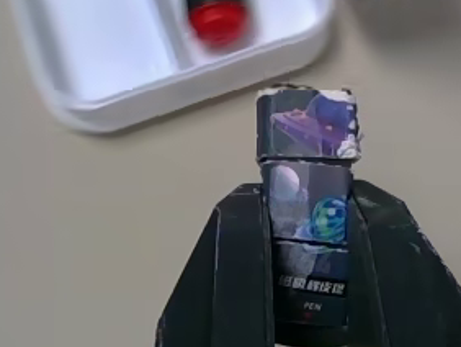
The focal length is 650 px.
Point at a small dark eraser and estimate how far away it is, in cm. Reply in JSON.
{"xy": [308, 123], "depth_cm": 11.3}
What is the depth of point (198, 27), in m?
0.18
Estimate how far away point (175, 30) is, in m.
0.19
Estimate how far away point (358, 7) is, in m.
0.20
